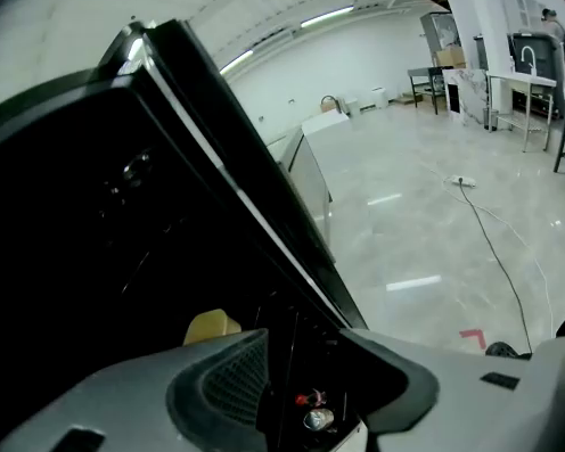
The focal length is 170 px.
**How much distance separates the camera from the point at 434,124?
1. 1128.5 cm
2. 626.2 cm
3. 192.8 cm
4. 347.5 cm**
3

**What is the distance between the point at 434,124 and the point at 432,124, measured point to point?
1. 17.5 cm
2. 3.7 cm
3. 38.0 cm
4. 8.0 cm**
2

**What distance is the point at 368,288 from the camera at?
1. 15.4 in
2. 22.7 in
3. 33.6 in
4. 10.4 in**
3

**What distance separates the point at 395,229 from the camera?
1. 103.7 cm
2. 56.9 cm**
1

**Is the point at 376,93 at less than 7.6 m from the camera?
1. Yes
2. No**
1

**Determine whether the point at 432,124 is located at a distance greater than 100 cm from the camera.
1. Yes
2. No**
1

